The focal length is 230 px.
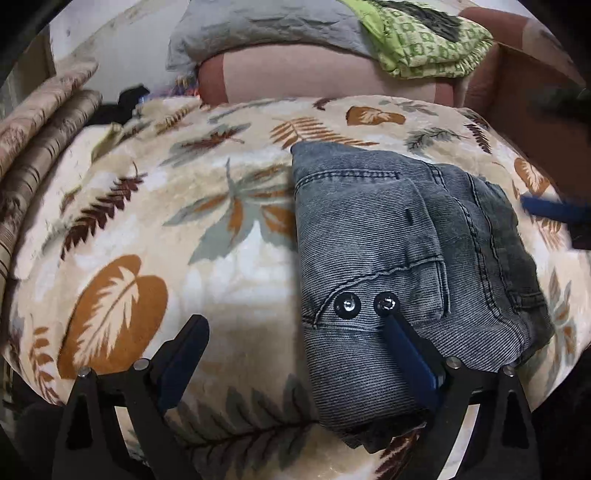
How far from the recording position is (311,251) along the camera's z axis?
13.6 cm

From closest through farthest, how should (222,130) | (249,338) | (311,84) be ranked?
(249,338) → (222,130) → (311,84)

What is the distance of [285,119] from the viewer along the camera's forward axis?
0.362 meters

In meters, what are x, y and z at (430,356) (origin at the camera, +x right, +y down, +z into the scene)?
(0.054, 0.041, 0.071)

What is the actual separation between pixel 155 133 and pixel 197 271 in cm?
40.2

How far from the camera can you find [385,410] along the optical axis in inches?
3.26

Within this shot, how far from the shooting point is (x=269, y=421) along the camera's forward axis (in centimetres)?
10.5

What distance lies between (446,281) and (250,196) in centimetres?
18.8

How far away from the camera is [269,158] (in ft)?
0.871

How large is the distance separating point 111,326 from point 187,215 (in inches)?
5.17

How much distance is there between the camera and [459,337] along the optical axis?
8.9cm

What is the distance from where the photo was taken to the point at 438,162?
256 millimetres

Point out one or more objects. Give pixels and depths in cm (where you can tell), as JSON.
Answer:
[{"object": "pink bolster", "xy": [314, 78], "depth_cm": 47.7}, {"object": "grey crumpled pillow", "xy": [258, 33]}, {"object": "lime-green patterned cloth", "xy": [425, 40]}]

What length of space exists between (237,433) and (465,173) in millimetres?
277

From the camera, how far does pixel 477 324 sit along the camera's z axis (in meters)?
0.092

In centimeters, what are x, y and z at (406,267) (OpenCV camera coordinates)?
(6.1, 0.8, 11.3)

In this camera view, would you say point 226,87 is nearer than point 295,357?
No

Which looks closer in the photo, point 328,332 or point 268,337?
point 328,332
